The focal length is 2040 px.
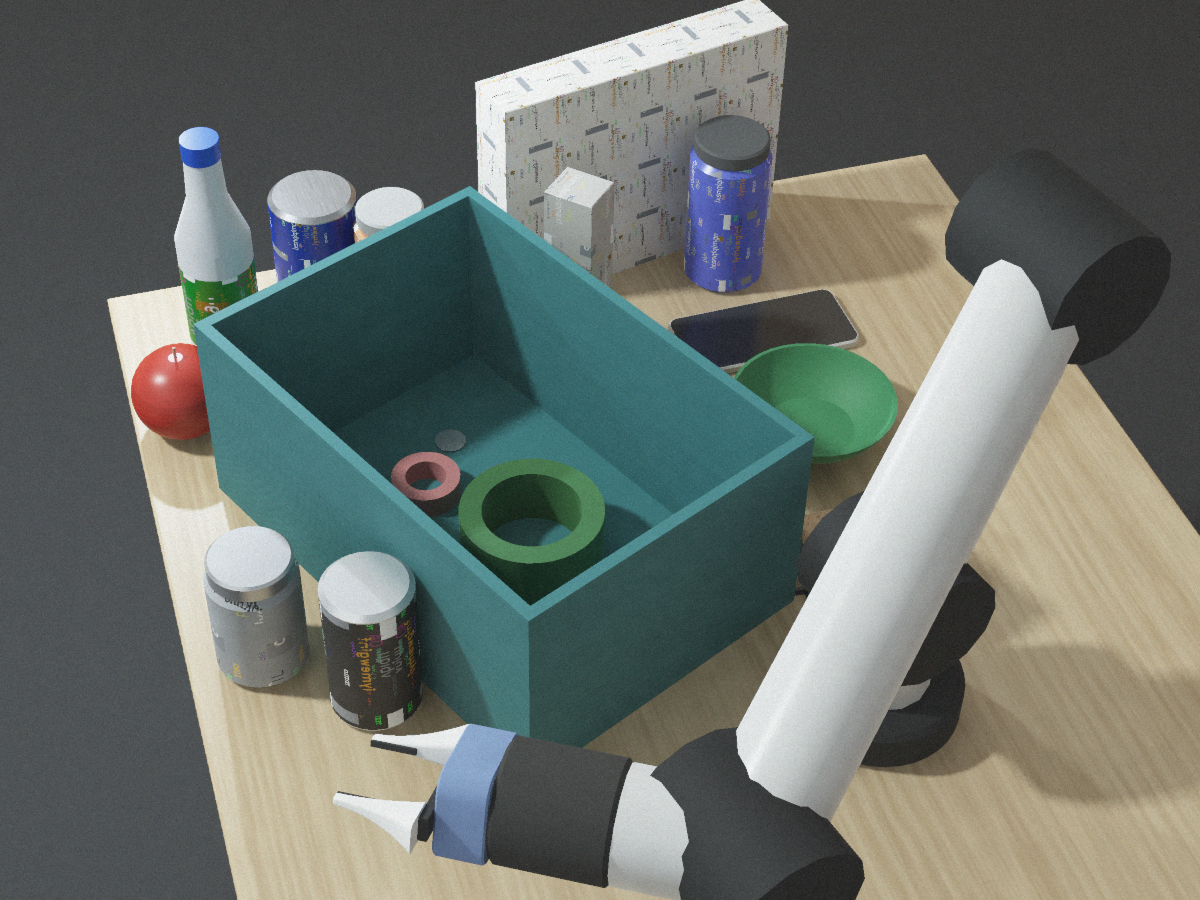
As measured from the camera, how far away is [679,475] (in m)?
1.562

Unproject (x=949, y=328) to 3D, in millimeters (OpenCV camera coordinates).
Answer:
(303, -105, 1767)

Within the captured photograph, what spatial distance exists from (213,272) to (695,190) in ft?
1.355

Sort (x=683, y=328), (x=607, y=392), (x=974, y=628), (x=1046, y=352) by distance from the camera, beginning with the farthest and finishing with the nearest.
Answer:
1. (x=683, y=328)
2. (x=607, y=392)
3. (x=974, y=628)
4. (x=1046, y=352)

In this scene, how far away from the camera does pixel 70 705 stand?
2.220 meters

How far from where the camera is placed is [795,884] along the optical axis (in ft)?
3.559

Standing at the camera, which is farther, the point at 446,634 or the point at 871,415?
the point at 871,415

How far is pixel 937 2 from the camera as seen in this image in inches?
129.22

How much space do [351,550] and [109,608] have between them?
0.946 metres

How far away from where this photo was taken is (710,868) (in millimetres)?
1096

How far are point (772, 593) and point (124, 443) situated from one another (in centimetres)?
124.2

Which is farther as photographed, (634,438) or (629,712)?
(634,438)

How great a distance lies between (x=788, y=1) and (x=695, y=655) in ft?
6.606

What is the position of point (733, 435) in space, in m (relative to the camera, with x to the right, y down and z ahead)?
(0.097, -0.011, 1.479)

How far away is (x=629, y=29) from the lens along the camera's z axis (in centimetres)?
320.9

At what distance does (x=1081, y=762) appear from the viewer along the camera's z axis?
143.2 centimetres

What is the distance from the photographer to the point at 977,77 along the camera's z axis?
10.266 ft
